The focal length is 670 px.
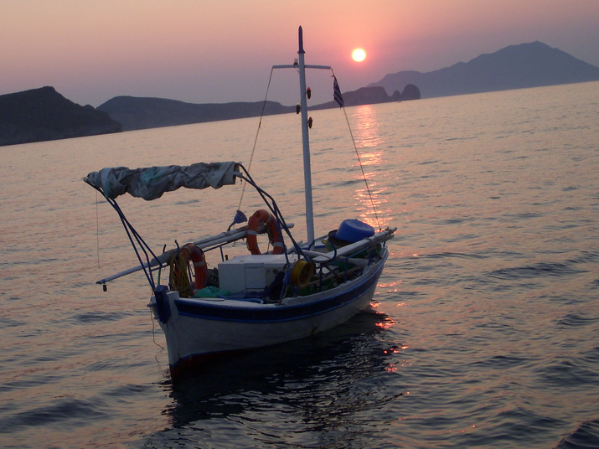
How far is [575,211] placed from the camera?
95.3 ft

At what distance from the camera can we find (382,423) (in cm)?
1139

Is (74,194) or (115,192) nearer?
(115,192)

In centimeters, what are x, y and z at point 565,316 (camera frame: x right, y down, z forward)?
(624, 215, 1592)

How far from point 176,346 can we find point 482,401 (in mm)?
6014

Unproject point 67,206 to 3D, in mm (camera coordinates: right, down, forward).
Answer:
(-16769, -1298, 47533)

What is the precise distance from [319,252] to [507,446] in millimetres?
7961

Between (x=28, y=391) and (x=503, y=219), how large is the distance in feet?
70.4

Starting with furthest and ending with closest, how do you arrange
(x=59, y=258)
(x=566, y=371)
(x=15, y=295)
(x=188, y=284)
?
1. (x=59, y=258)
2. (x=15, y=295)
3. (x=188, y=284)
4. (x=566, y=371)

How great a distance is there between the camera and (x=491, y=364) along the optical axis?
1343 centimetres

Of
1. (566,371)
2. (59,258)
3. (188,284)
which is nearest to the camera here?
(566,371)

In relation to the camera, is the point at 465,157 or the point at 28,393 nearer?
the point at 28,393

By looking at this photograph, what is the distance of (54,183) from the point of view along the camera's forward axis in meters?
68.6

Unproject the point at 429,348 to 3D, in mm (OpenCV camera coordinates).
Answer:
(2842, 2709, 14795)

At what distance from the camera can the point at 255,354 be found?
14.9m

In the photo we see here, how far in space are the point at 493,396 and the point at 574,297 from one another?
662cm

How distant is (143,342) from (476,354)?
8.00 meters

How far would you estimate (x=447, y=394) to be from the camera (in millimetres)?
12264

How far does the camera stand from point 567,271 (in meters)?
19.8

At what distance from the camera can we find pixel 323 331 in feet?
53.5

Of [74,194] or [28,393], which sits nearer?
[28,393]

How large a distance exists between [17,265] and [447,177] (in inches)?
1179

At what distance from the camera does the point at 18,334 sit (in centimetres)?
1795
